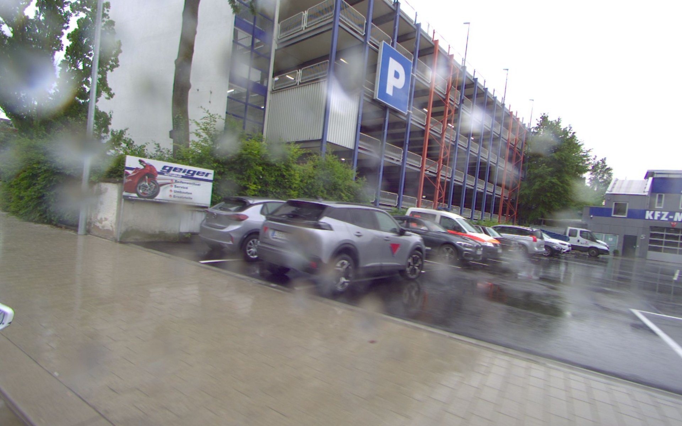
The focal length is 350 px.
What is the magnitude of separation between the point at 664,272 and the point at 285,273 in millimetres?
42345

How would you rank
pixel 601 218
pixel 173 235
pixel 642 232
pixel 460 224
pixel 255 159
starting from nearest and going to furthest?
pixel 173 235 → pixel 255 159 → pixel 460 224 → pixel 642 232 → pixel 601 218

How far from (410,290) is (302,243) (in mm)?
2487

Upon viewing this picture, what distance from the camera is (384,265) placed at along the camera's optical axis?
22.9 ft

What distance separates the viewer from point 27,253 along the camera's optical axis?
6.40 m

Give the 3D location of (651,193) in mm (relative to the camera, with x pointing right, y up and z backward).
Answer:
(33004, 3000, -37484)

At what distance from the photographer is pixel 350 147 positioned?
2010 cm

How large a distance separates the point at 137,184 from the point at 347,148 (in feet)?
42.6

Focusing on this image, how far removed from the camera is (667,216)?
3372cm

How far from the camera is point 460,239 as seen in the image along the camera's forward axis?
1180 centimetres

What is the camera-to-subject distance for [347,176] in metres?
15.4

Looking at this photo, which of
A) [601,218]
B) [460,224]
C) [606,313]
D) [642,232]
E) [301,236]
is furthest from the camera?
[601,218]

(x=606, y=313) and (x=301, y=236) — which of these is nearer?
(x=301, y=236)

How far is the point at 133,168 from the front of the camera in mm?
8489

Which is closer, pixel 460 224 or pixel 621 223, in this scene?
pixel 460 224

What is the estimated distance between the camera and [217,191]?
1086 cm

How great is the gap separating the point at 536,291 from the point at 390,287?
402 cm

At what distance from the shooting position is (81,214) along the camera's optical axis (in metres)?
8.76

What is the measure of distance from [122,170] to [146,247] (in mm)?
2093

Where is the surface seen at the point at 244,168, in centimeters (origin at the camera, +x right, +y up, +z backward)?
(-316, 167, -1129)

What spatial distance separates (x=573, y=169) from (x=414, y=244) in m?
42.1

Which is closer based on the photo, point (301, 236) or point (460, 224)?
point (301, 236)

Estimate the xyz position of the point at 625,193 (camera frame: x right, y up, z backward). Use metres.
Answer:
(29.10, 2.86, -36.06)
